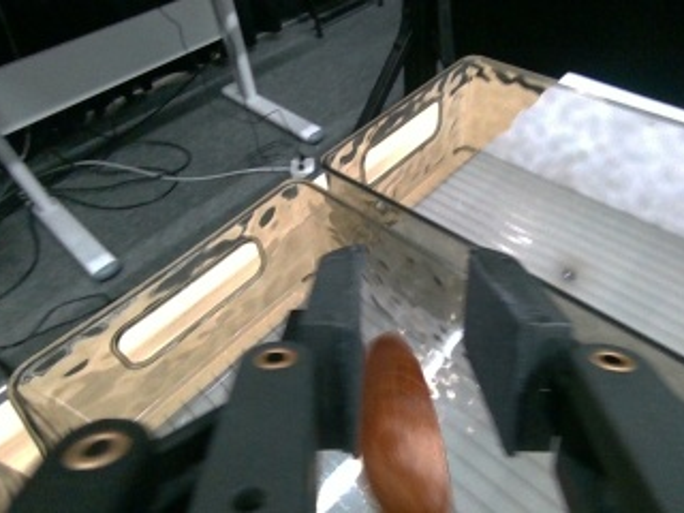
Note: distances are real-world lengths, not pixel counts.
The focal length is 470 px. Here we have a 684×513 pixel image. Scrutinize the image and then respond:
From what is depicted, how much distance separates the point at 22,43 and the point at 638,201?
5.056ft

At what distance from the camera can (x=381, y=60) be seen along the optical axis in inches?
70.40

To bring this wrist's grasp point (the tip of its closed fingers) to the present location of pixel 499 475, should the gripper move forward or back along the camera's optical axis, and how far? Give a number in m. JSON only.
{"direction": "forward", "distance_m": 0.093}

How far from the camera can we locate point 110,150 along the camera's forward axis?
61.36 inches

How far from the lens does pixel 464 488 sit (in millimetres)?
204

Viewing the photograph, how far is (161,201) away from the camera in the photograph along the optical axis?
1.373 meters

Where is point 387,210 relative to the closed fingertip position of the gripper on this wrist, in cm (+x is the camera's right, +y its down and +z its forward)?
(0.5, -3.0, 11.0)

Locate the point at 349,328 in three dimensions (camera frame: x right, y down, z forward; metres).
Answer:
(0.001, 0.012, 0.075)

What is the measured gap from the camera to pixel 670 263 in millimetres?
271

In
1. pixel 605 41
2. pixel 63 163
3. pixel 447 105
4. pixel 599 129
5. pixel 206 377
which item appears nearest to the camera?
pixel 206 377

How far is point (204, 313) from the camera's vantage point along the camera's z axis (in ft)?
0.802

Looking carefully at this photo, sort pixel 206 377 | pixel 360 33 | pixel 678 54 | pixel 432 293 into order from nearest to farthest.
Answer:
1. pixel 432 293
2. pixel 206 377
3. pixel 678 54
4. pixel 360 33

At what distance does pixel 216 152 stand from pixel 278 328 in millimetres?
1336

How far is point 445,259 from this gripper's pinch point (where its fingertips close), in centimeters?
9.4

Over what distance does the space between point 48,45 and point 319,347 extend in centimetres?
160.6

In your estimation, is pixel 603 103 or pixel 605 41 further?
pixel 605 41

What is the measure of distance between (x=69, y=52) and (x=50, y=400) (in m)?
1.405

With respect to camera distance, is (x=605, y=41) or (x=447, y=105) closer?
(x=447, y=105)

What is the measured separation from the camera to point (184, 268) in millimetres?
221

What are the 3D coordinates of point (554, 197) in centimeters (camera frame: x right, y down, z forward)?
(15.0, -4.2, 31.8)

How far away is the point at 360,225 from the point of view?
23.9 centimetres

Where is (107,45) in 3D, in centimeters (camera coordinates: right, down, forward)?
(-66.3, -60.0, 136.1)

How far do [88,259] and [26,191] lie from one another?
11.44 inches

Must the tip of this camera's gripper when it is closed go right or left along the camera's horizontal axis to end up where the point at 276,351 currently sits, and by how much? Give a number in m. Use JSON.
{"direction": "left", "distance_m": 0.027}

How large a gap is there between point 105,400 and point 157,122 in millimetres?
1596

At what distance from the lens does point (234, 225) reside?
9.06 inches
